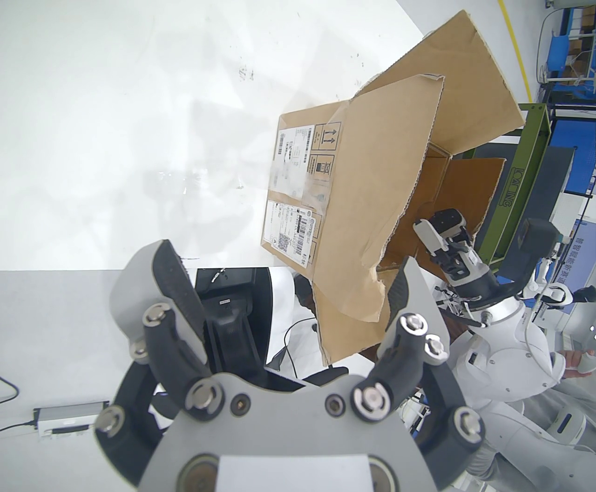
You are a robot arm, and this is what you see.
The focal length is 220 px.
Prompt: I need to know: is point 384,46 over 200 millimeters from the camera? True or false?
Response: true

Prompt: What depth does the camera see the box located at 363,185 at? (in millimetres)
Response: approximately 221 millimeters

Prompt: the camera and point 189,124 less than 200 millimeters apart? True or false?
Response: false

